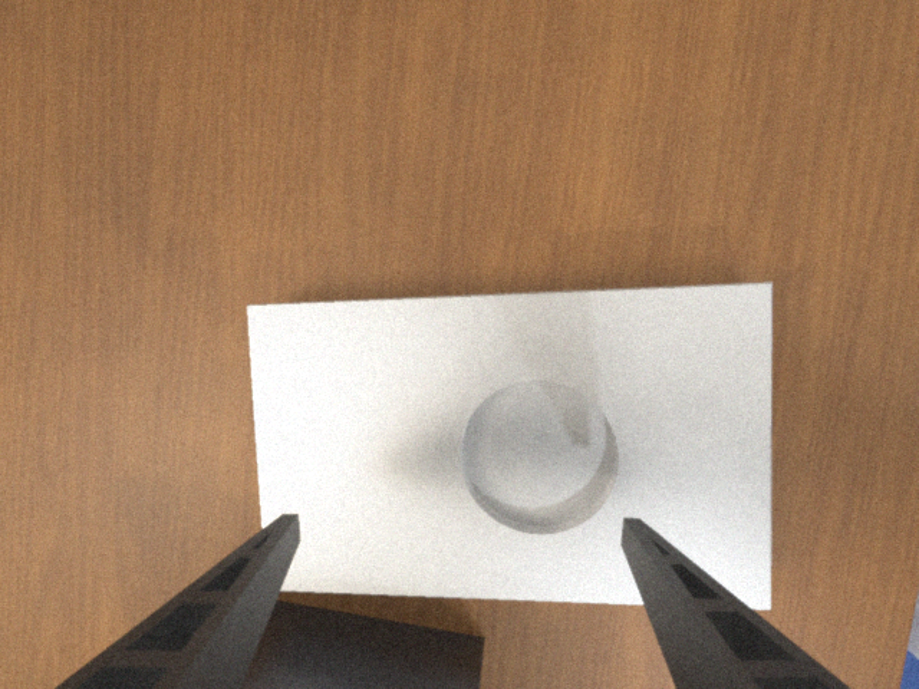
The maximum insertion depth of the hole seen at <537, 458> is 6 mm.
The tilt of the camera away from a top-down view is 9°.
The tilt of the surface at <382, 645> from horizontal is 90°.
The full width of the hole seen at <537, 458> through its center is 43 mm.
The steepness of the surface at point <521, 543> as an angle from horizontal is 0°.
